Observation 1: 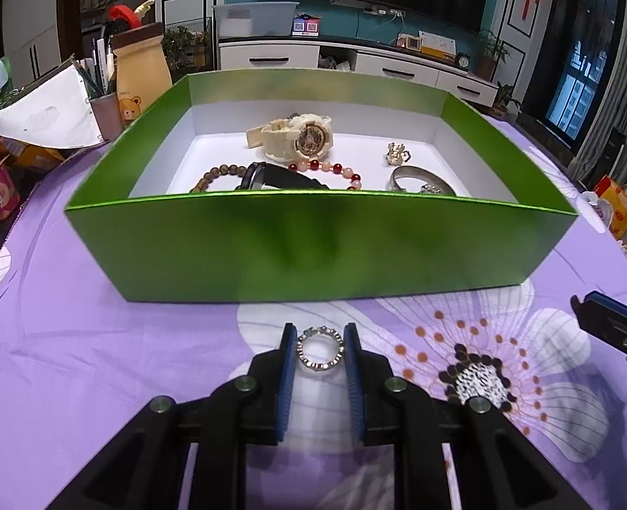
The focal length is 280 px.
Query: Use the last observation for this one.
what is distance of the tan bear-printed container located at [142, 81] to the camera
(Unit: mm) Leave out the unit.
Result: 216
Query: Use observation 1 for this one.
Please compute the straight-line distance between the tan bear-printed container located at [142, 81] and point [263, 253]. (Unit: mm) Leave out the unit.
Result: 269
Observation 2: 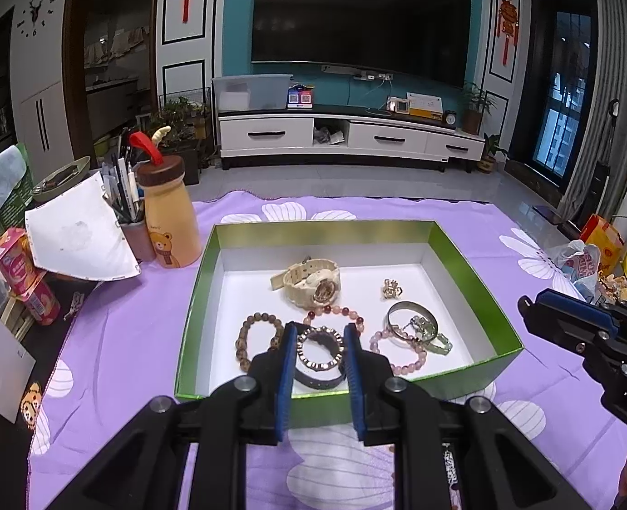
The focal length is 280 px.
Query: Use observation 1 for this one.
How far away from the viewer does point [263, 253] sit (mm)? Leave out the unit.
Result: 115
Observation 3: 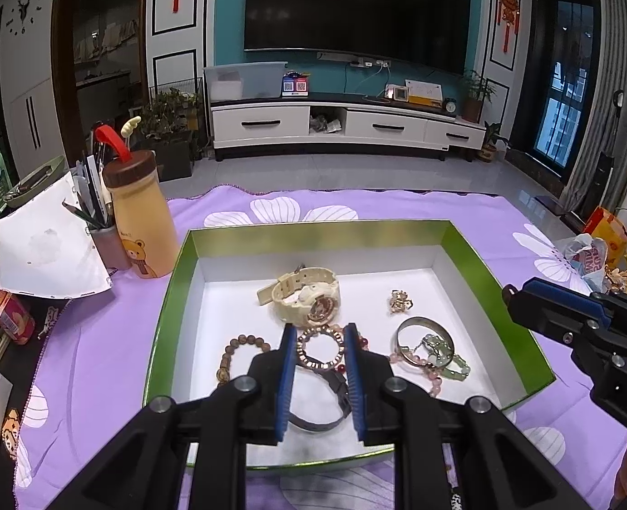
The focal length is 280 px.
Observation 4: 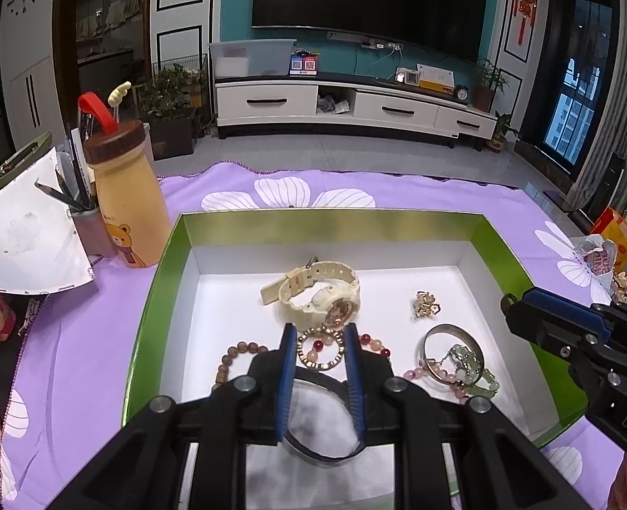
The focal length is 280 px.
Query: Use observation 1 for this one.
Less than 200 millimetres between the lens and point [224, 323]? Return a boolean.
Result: True
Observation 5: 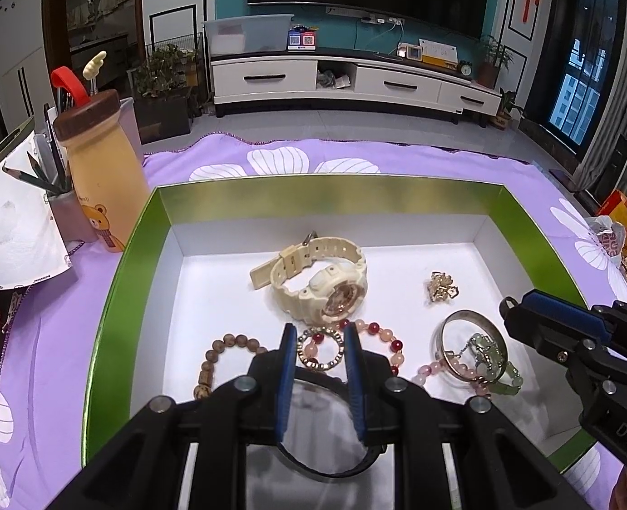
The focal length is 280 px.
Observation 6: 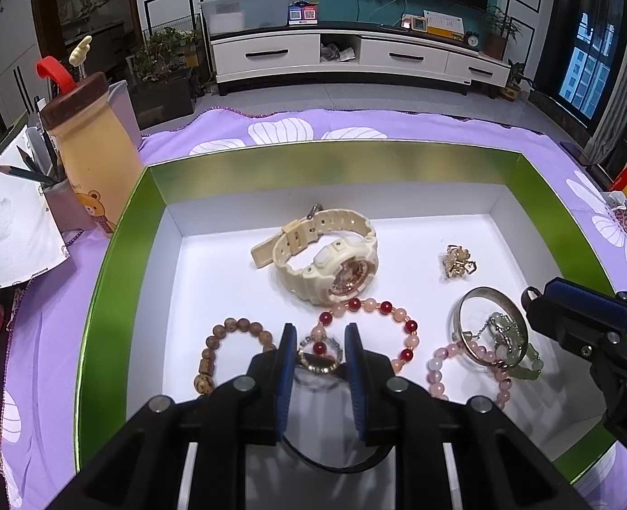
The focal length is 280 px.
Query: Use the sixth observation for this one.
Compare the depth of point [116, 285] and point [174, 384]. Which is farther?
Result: point [174, 384]
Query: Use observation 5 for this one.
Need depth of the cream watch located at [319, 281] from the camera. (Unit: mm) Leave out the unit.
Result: 160
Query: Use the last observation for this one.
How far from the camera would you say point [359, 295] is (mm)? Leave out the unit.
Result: 176
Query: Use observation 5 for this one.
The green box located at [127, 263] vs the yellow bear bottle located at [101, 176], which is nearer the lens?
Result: green box
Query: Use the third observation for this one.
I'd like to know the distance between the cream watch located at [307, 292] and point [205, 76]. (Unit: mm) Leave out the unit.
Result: 1644
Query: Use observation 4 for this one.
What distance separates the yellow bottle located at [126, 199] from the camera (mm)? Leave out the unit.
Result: 205
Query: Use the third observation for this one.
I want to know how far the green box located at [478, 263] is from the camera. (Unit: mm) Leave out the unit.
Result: 235
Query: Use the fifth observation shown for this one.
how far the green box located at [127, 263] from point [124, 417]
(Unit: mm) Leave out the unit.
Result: 81
